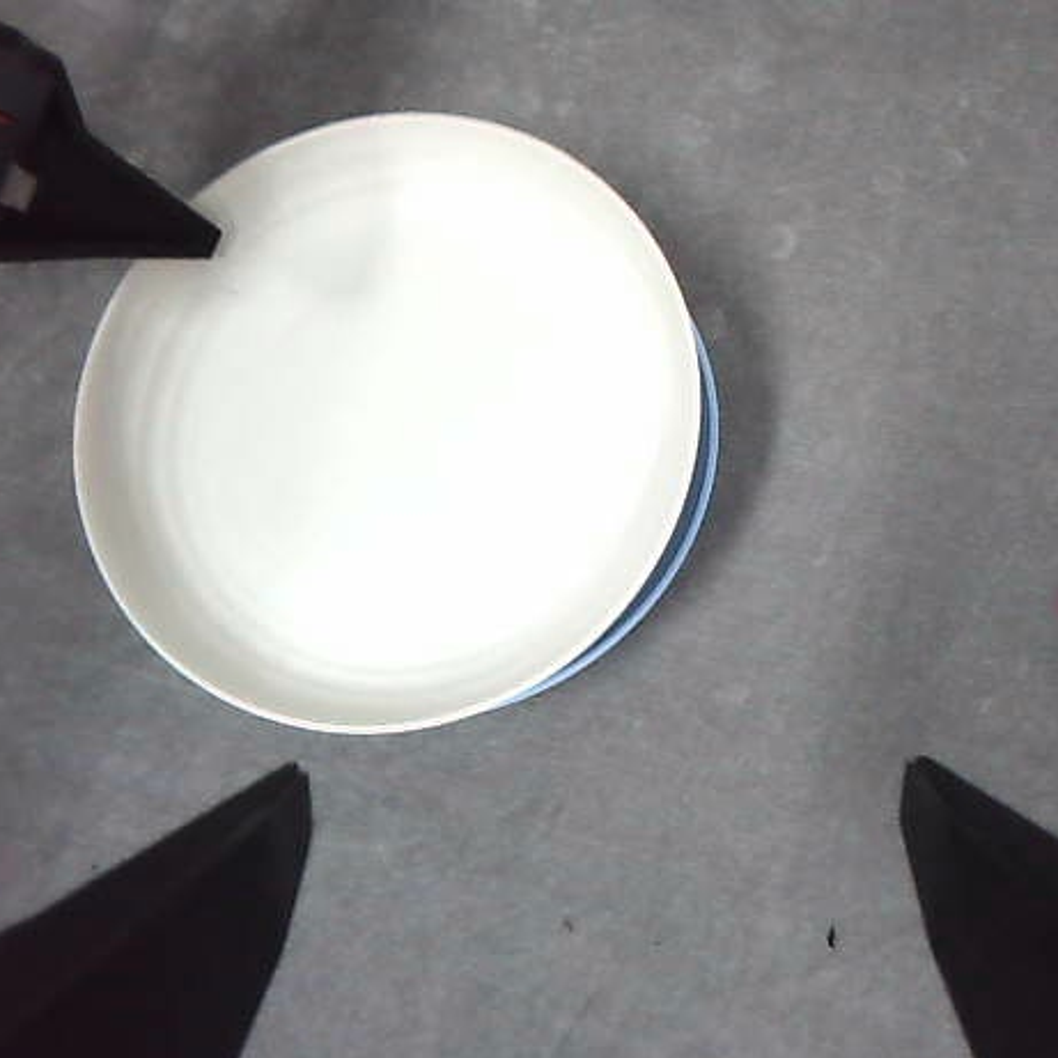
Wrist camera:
- Edge to edge, how wide is the white plate @ (393, 425) in centimetres? Answer in a sentence.
- The white plate @ (393, 425) is roughly 21.2cm across.
- Depth of the thin blue plate @ (691, 517) from the viewer in centimetres? Answer in a sentence.
- The depth of the thin blue plate @ (691, 517) is 34.6cm.
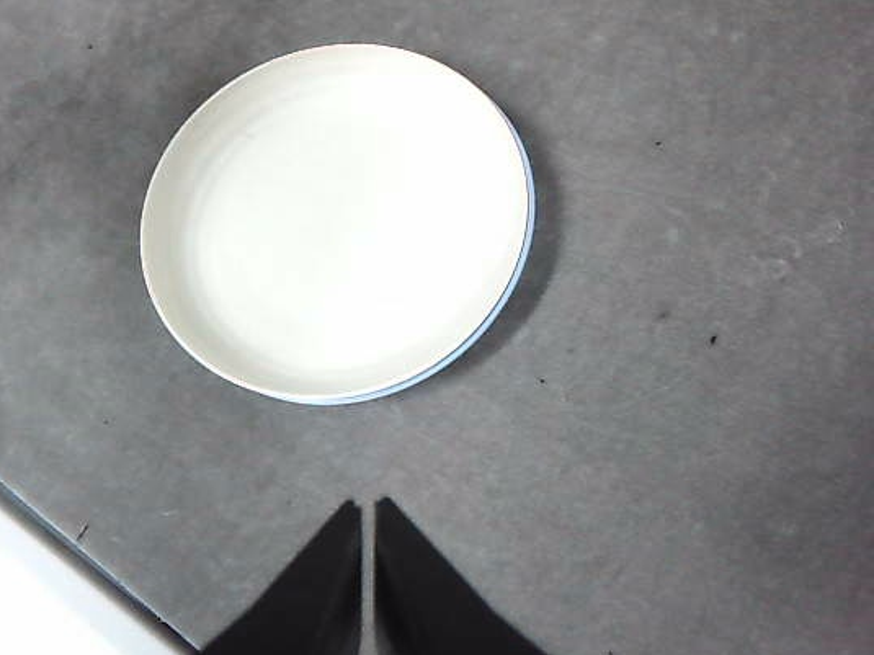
- Edge to edge, how wide is the blue plate @ (521, 204) in centimetres? Answer in a sentence.
- The blue plate @ (521, 204) is roughly 21.2cm across.
- Depth of the white plate @ (334, 218) from the viewer in centimetres? Answer in a sentence.
- The depth of the white plate @ (334, 218) is 40.7cm.
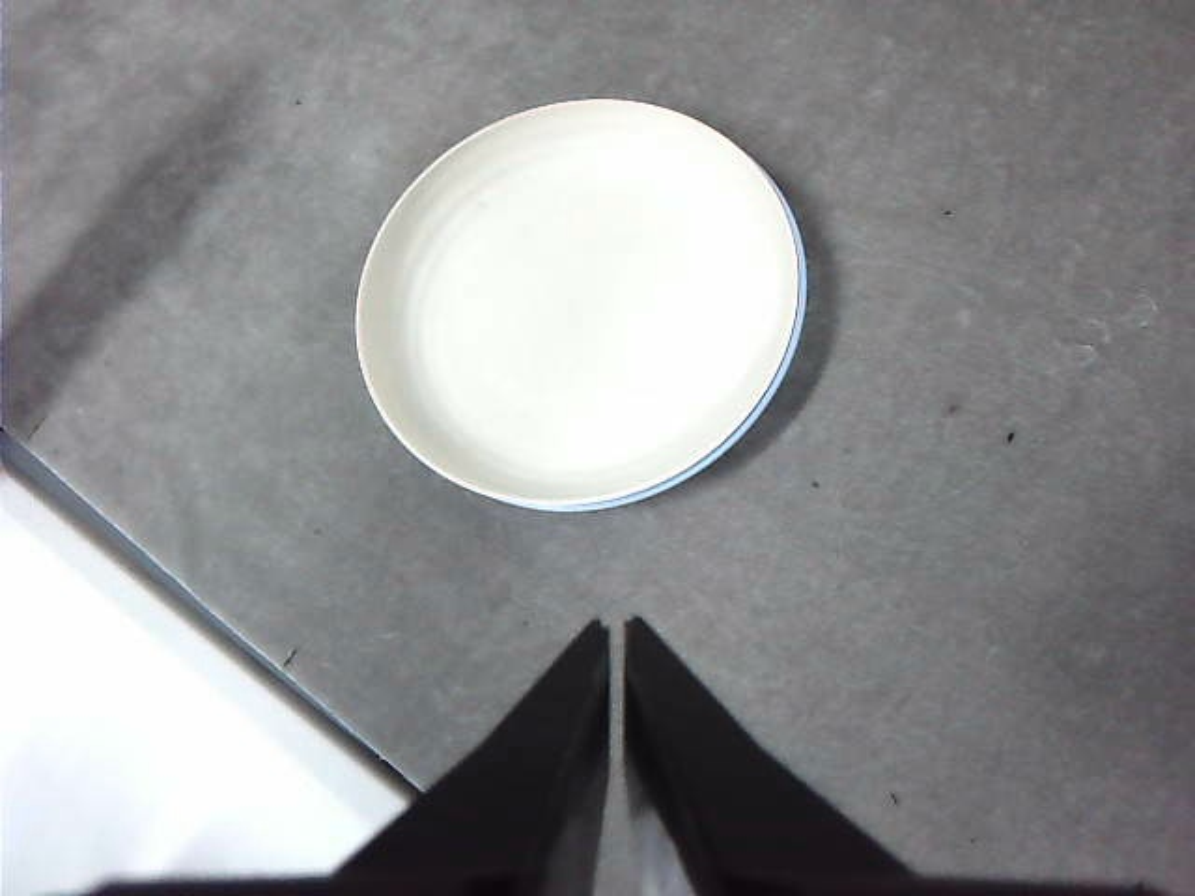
- Depth of the white plate @ (581, 301) from the viewer in centimetres? Answer in a sentence.
- The depth of the white plate @ (581, 301) is 40.6cm.
